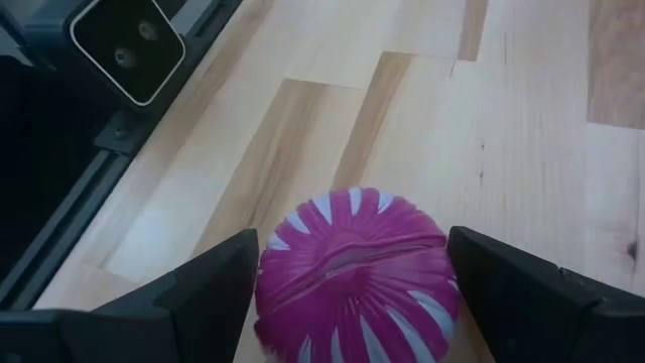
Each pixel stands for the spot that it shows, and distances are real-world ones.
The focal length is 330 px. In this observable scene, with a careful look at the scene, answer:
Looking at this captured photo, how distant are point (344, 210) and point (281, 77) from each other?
9.4 centimetres

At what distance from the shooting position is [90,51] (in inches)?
4.98

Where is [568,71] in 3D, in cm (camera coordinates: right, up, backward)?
(10.4, 4.8, -13.8)

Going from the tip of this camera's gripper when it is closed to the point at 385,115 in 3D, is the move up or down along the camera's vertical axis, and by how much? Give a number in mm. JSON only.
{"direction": "up", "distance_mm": 48}

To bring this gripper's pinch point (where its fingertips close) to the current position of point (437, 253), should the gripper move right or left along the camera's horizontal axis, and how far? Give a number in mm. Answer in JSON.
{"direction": "right", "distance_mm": 21}

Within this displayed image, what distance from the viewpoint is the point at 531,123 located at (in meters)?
0.13

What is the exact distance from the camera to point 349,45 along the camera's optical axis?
16.8cm

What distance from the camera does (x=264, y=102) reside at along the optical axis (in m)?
0.16

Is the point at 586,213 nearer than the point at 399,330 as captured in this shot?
No

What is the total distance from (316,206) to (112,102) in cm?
11.2

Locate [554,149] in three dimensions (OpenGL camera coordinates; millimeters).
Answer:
(87, 13, -122)

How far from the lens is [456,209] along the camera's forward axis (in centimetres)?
11.8

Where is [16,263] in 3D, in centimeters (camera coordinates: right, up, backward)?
(-12.9, -3.3, -13.7)

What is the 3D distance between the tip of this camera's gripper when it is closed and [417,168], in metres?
0.04

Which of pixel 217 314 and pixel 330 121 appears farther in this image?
pixel 330 121

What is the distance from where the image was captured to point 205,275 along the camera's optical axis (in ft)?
0.24

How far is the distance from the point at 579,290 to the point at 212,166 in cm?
13.2

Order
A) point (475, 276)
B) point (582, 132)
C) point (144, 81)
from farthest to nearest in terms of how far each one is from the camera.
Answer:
point (144, 81) → point (582, 132) → point (475, 276)

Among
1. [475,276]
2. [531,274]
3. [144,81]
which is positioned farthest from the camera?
[144,81]

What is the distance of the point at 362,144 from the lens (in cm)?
13.7

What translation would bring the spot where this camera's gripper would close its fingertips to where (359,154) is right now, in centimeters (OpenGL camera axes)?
(0.4, 3.1, -2.6)

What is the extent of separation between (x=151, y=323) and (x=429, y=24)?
0.569ft

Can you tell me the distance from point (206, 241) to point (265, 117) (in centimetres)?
6.3

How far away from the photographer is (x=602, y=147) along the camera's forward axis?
119mm

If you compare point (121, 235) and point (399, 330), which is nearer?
point (399, 330)

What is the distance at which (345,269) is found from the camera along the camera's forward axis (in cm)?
8.8

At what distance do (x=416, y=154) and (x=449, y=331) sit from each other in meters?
0.07
